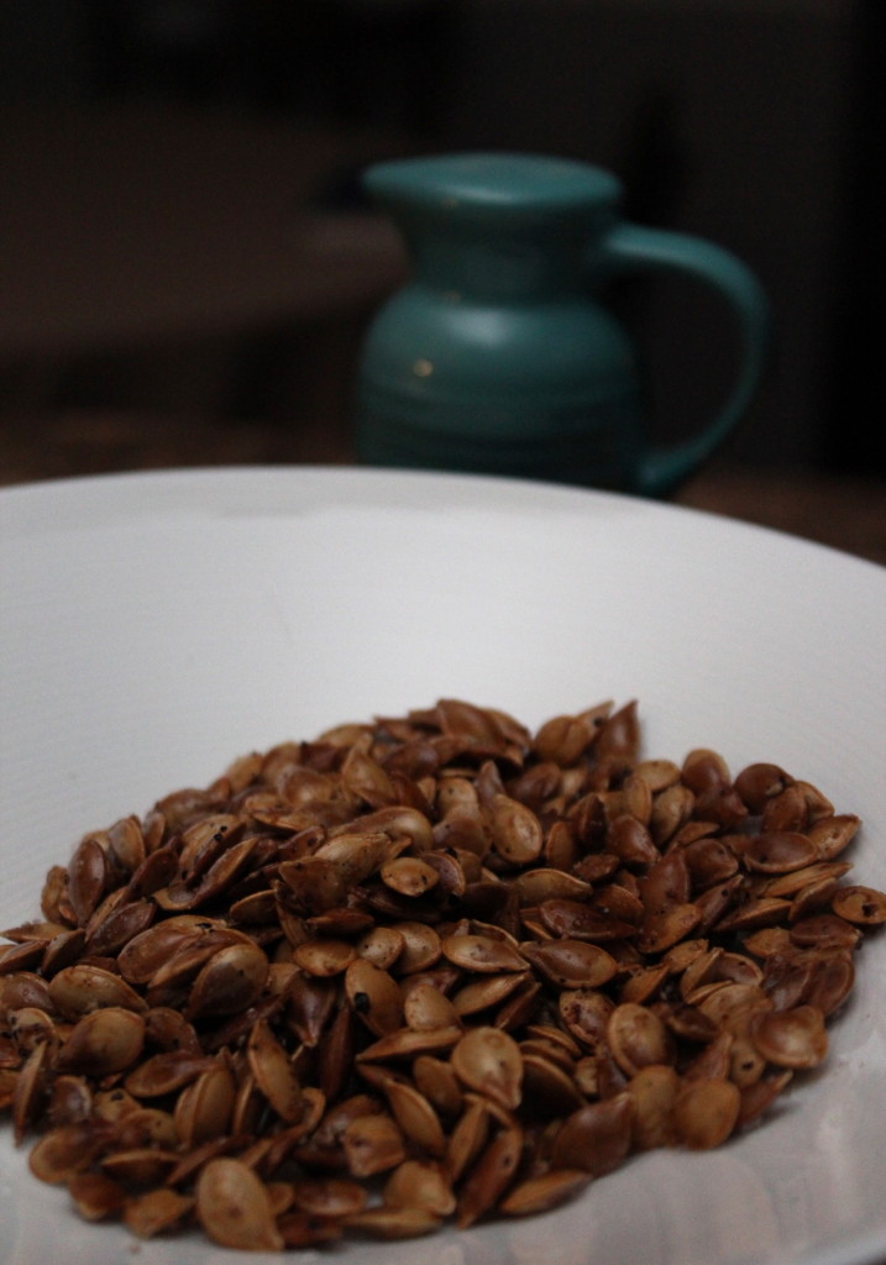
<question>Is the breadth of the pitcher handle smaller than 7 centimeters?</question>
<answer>yes</answer>
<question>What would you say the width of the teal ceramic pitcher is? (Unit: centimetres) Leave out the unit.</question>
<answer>11.8</answer>
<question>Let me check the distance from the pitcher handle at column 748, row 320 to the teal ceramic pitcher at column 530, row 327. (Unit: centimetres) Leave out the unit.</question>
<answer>6.8</answer>
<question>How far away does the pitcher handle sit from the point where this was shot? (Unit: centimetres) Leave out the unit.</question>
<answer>59.4</answer>
